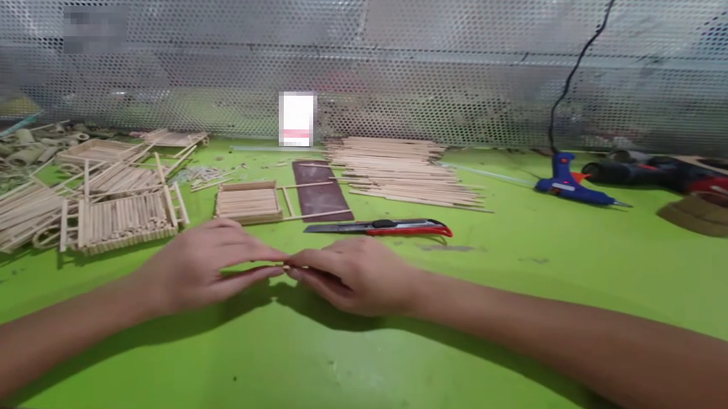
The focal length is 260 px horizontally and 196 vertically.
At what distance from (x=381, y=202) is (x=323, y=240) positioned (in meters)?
0.144

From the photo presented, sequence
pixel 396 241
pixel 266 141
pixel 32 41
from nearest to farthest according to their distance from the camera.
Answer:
pixel 396 241 → pixel 266 141 → pixel 32 41

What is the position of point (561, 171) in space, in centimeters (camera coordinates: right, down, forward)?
(35.3, -8.8, 57.5)

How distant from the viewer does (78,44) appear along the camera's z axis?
0.706m

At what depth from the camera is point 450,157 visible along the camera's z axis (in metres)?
0.663

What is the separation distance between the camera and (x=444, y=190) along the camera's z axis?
1.705 feet

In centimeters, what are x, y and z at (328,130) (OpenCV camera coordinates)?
(-9.8, -27.7, 71.5)

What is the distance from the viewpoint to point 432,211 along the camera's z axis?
1.541ft

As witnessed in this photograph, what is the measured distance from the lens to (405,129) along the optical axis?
71.9 cm

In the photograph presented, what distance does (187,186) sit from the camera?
1.327ft

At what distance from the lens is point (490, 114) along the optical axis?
728mm

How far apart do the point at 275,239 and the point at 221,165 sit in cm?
26.1

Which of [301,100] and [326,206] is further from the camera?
[301,100]

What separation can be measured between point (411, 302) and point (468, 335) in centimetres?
5.8

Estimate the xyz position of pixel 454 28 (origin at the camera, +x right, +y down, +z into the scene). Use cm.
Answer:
(23.8, -60.2, 65.7)

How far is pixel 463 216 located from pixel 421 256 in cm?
13.8

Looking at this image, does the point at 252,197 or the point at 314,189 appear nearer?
the point at 252,197

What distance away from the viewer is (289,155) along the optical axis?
0.556m

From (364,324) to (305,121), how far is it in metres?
0.472

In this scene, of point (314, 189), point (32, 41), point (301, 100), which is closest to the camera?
point (314, 189)

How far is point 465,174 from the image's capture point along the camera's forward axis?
596mm

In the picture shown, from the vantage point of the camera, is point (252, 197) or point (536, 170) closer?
point (252, 197)

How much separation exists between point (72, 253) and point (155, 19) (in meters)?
1.154
